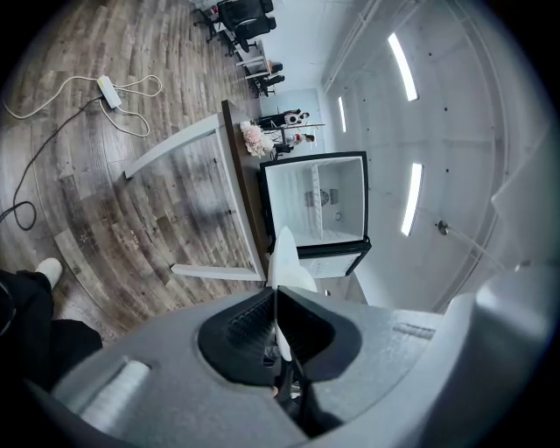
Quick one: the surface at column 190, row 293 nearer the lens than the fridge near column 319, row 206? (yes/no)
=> no
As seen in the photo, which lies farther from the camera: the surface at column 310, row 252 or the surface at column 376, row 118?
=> the surface at column 376, row 118
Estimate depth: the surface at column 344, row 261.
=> 67.6 centimeters
